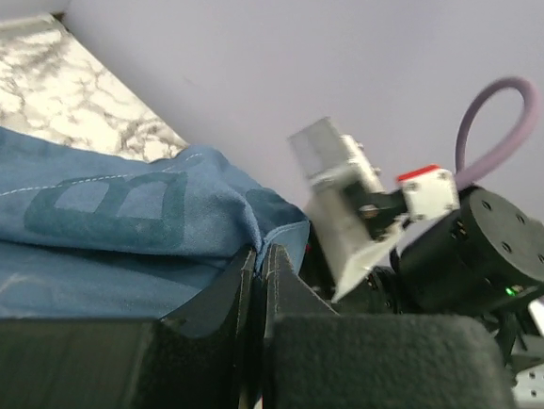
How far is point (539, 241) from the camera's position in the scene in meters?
0.196

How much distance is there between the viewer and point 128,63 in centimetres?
70.4

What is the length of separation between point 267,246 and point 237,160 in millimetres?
600

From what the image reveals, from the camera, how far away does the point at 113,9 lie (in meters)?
0.662

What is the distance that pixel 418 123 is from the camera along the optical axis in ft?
1.875

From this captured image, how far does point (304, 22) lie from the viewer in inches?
21.95

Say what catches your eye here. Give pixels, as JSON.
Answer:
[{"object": "pillowcase", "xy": [100, 211]}]

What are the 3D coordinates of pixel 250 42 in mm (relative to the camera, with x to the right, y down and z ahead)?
(-34, -263, 603)

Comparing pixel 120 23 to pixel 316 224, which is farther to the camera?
pixel 120 23

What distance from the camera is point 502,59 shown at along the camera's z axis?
489 mm

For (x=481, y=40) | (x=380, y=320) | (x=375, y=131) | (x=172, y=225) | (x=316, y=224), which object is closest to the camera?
(x=380, y=320)

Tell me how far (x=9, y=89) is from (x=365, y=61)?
1.714ft

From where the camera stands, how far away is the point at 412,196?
14.7 cm

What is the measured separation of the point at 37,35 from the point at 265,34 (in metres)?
0.384

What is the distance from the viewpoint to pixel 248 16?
0.583 meters

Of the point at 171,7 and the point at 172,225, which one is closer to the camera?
the point at 172,225

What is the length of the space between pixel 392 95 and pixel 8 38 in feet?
1.986

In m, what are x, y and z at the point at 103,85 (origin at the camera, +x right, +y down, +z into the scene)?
(-0.295, -0.208, 0.650)
